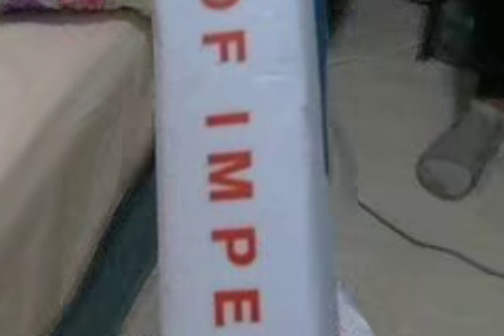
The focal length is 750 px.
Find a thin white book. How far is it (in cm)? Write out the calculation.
Position in the image: (248, 283)
Endpoints: (161, 248), (331, 243)
Size in pixels = √((331 − 161)² + (248 − 243)²) = 170 px
Real size ≈ 1.5 cm
Distance from the camera = focal length × real size / size in pixels = 750 × 1.5 / 170 = 6.6 cm
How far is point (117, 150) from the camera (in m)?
0.85
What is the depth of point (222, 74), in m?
0.06
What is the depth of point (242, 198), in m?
0.06
